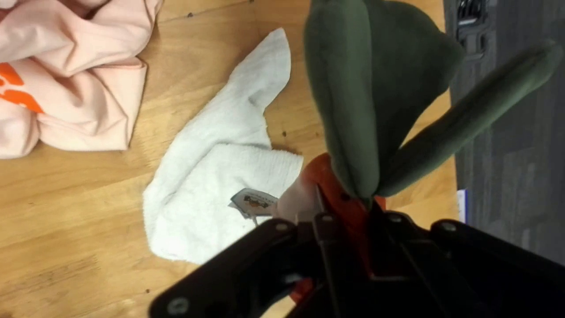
Give me the range from the camera to the printed tag located at x=255, y=201. No need to be exact.
approx. 38 cm

